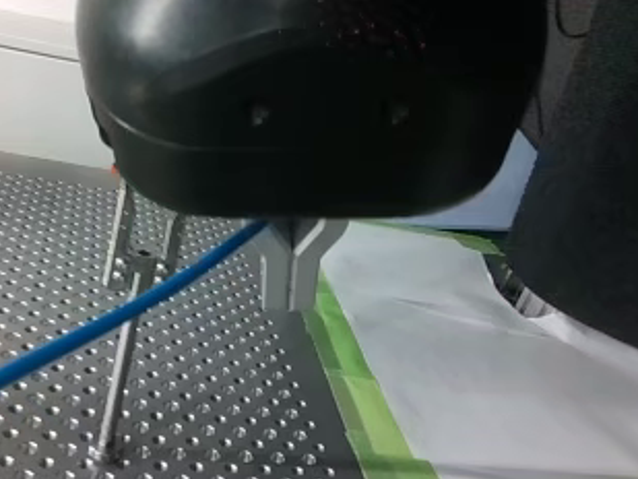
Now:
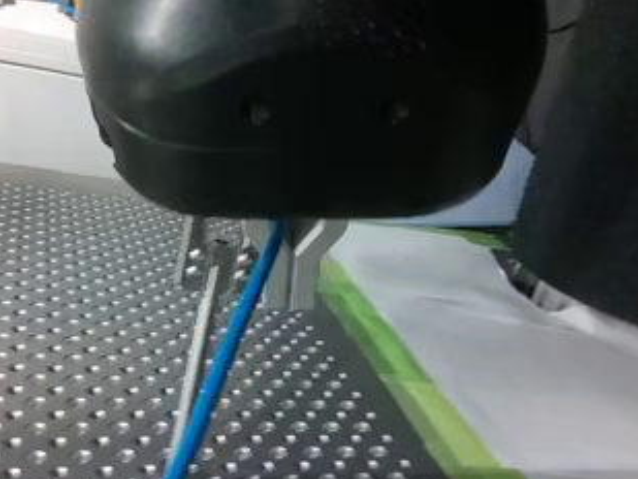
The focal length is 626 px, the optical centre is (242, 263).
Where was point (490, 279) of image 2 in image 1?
[475, 284]
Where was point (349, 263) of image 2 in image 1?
[330, 262]
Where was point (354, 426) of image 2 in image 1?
[285, 412]
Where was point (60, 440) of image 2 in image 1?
[19, 407]
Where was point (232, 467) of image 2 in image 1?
[162, 440]
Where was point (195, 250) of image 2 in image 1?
[112, 260]
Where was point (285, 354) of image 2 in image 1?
[240, 345]
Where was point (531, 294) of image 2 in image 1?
[517, 300]
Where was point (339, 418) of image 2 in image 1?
[273, 404]
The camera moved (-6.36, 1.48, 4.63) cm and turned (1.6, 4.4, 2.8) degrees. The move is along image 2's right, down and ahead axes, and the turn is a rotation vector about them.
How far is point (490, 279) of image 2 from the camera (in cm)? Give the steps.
In image 1: (475, 284)
Lens distortion: small
Without the rotation = (475, 284) rotated by (-1.6, -4.4, -2.8) degrees = (423, 291)
Shift in x = 423 - 490 = -67 px
Pixels from centre = 423 - 242 = 181 px
Depth = (focal length × move right - pixels from centre × move ahead) / shift = (626 × (-6.36) - 181 × 4.63) / (-67) = (-3981.36 - 838.03) / (-67) = -4819.39 / (-67) = 71.9 cm
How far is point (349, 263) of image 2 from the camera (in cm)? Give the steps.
In image 1: (330, 262)
Lens distortion: small
Without the rotation = (330, 262) rotated by (-1.6, -4.4, -2.8) degrees = (282, 276)
Shift in x = 282 - 349 = -67 px
Pixels from centre = 282 - 242 = 40 px
Depth = (focal length × move right - pixels from centre × move ahead) / shift = (626 × (-6.36) - 40 × 4.63) / (-67) = (-3981.36 - 185.2) / (-67) = -4166.56 / (-67) = 62.2 cm
